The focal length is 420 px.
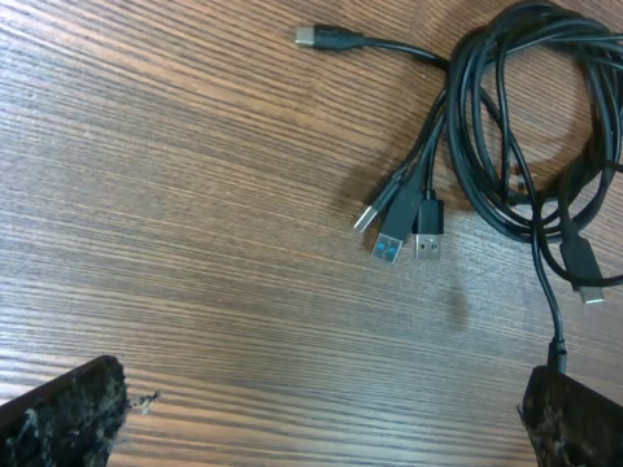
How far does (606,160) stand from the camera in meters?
0.207

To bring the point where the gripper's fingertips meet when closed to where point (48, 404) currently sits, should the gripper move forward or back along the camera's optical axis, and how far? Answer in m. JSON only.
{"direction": "back", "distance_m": 0.023}

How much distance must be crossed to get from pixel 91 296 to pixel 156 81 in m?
0.093

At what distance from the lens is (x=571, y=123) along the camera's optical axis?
0.722 feet

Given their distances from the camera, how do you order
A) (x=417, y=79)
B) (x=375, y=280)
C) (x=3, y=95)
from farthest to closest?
1. (x=375, y=280)
2. (x=417, y=79)
3. (x=3, y=95)

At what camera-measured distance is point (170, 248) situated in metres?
0.184

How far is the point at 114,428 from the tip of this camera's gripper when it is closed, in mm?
48

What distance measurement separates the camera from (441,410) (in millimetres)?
246

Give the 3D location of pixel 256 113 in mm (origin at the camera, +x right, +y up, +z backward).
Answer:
(-23, 51, -179)

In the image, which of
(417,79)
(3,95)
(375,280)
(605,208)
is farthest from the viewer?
(605,208)

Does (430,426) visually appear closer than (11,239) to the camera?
No

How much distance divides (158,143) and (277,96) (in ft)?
0.171

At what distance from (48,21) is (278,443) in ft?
0.700

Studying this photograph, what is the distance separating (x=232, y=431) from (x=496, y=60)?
21.8cm

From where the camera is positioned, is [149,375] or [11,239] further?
[149,375]

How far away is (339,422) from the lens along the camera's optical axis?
229 millimetres

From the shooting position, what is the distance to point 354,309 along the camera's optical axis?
214 mm

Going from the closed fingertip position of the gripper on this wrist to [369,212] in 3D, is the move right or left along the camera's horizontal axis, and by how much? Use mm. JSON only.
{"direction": "right", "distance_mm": 23}

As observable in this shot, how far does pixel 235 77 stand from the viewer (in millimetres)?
173

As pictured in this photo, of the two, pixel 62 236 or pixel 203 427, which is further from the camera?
pixel 203 427

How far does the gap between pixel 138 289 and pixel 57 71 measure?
0.090 metres

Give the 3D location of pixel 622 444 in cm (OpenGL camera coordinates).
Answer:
(4.9, -3.3, -6.3)

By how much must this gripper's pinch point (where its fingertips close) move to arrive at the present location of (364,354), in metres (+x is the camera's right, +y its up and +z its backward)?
(0.025, -0.030, -0.127)

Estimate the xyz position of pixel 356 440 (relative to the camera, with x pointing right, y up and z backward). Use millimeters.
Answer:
(25, -117, -235)

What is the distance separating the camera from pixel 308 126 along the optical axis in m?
0.186

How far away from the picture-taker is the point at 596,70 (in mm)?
208

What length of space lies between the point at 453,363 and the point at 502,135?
0.130m
